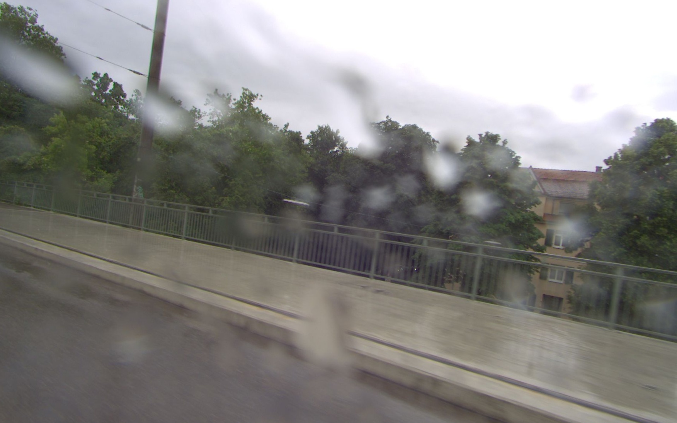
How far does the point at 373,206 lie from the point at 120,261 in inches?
1210

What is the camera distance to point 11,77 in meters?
33.7

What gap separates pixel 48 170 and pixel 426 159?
104 feet

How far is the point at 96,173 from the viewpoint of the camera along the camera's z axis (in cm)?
2444

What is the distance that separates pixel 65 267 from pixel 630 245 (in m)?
29.0

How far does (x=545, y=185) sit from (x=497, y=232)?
18.8 m

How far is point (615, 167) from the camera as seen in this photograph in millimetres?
25251

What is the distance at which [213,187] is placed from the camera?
28.4m

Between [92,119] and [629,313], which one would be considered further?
[92,119]

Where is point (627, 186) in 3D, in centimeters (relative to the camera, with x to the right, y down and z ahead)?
(1876, -154, 2450)

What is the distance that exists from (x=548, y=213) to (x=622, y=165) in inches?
555

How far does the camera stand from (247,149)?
1200 inches

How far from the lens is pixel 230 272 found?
8.03m

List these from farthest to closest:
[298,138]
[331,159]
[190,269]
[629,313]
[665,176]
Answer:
[331,159], [298,138], [665,176], [629,313], [190,269]

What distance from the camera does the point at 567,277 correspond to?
119ft

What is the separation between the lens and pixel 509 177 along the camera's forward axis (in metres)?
27.5

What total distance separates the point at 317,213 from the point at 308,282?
41.4 m

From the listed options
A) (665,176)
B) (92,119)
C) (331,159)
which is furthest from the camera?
(331,159)

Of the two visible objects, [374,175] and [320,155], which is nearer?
[374,175]

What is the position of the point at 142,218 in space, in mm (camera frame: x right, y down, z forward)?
(-7348, 246, 14415)

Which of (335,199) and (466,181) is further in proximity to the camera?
(335,199)

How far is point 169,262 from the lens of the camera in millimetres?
8221

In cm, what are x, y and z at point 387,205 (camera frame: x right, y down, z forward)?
(475, -56, 3699)
